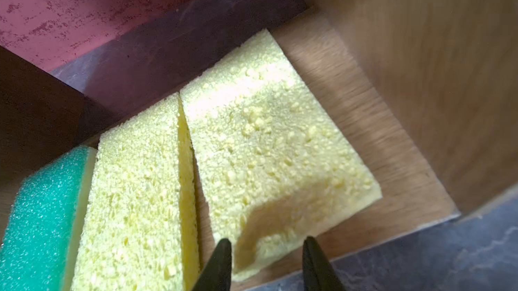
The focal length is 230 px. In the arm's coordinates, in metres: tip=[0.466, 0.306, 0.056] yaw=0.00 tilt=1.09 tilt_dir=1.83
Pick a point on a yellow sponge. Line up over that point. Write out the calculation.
Yellow sponge: at (286, 180)
Where the gripper would land: (268, 250)
Offset right in the picture ≈ 0.010 m
Offset up in the picture ≈ 0.027 m
Picture right, in the arm's axes = (cos(yaw), sin(yaw)) = (cos(0.00), sin(0.00)) = (1.000, 0.000)
Picture up, in the arm's axes = (-sin(yaw), cos(yaw)) = (0.000, 1.000)
Move = offset right · picture right + offset up · picture up = 0.010 · (1.000, 0.000) + 0.027 · (0.000, 1.000) = (0.010, 0.027) m
New position = tip + move = (0.466, 0.306) + (0.010, 0.027) = (0.476, 0.333) m
Distance to move = √(0.010² + 0.027²) = 0.029 m
Lined up before the move (within 0.02 m)? 0.029 ≥ 0.02, so no
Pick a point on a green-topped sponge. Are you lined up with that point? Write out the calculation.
Green-topped sponge: at (28, 288)
Where the gripper would land: (268, 250)
Offset right in the picture ≈ -0.155 m
Offset up in the picture ≈ -0.014 m
Picture right, in the arm's axes = (cos(yaw), sin(yaw)) = (cos(0.00), sin(0.00)) = (1.000, 0.000)
Picture up, in the arm's axes = (-sin(yaw), cos(yaw)) = (0.000, 1.000)
Move = offset right · picture right + offset up · picture up = -0.155 · (1.000, 0.000) + (-0.014) · (0.000, 1.000) = (-0.155, -0.014) m
New position = tip + move = (0.466, 0.306) + (-0.155, -0.014) = (0.311, 0.292) m
Distance to move = √((-0.155)² + (-0.014)²) = 0.156 m
Lined up (within 0.02 m)? 0.156 ≥ 0.02, so no
